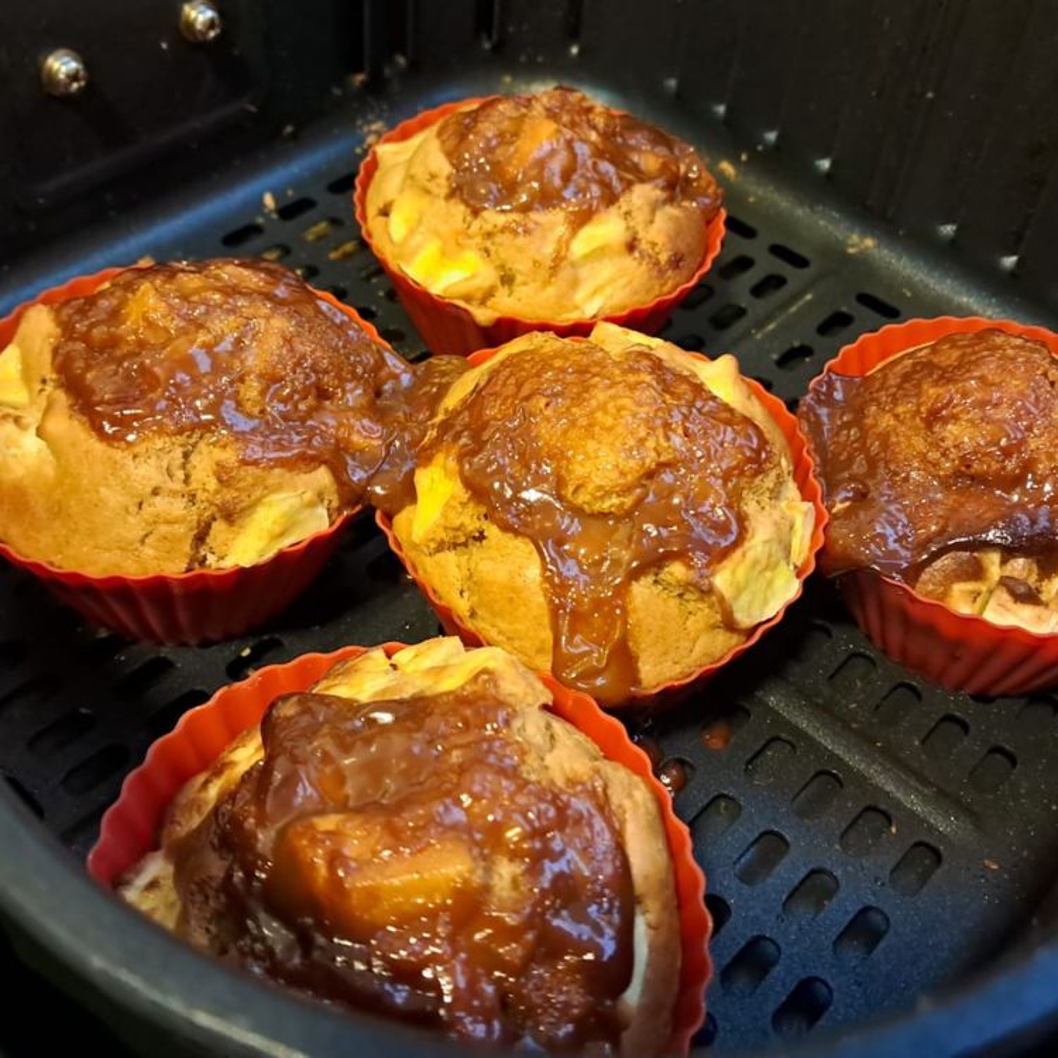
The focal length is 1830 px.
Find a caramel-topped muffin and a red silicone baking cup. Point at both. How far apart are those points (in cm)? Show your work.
Caramel-topped muffin: pixel (178, 421), depth ≈ 28.3 cm
Red silicone baking cup: pixel (754, 635), depth ≈ 28.3 cm
Gap in the image plane ≈ 9.5 cm
Depth gap = 28.3 - 28.3 = 0.0 cm
Distance = sqrt(gap in the image plane^2 + depth gap^2) = sqrt(9.5^2 + 0.0^2) = 9.5 cm
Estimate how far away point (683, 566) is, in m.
0.28
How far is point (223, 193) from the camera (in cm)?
36.1
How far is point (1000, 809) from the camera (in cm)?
28.3
